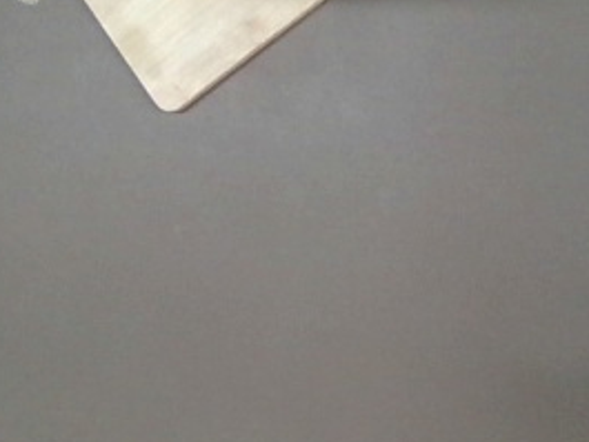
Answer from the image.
If I'm looking through this camera, how far away is point (x=298, y=123), in centimeters? Roughly is fine. Return JSON.
Answer:
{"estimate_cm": 66}
Point (x=345, y=61) closer than 40 centimetres to the lens? Return JSON.
Answer:
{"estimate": false}
How far into the scene is point (x=443, y=43), counting from the camera, in centimeters? Roughly is fine. Return JSON.
Answer:
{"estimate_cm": 63}
Which sits closer to the camera, point (x=23, y=332) or point (x=550, y=96), in this frame? Return JSON.
Answer:
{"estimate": "point (x=550, y=96)"}
how far away is point (x=156, y=118) from the camera in this shot
Report lengths in centimeters. Roughly is fine. Return JSON.
Answer:
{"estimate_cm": 68}
Please tell me the depth of point (x=456, y=136) as seen from the camera. Report lengths in centimeters. Roughly is fine. Return JSON.
Answer:
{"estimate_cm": 63}
